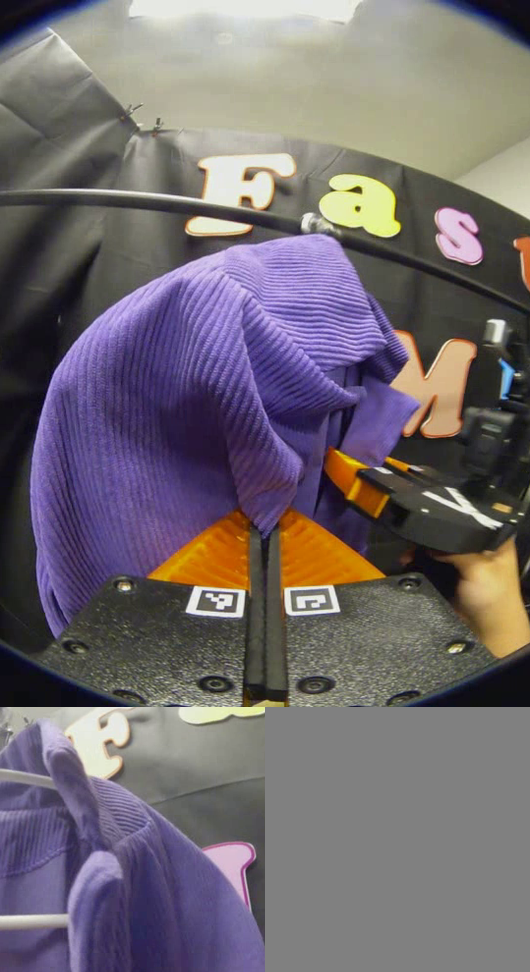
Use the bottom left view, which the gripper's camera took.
Find the distance between the point at x=230, y=719 and the camera. (in cm) Just the number.
57.2
what is distance of the point at x=241, y=820 to the camera
(in cm) Just the number.
47.0
Give me the range from the camera to the point at x=32, y=777. (in cm) Just the number.
15.6
Please determine whether the point at x=173, y=749 is closer to the camera than the point at x=60, y=906.
nope
Measure the point at x=230, y=719 to the point at x=56, y=833, straight line. (in cm) Just the number.
59.3
Please tell me the depth of the point at x=56, y=833 as seen from the camera. (in cm) Just the number.
15.6
Quick one: depth of the point at x=214, y=741? (in cm) Just the number.
56.3
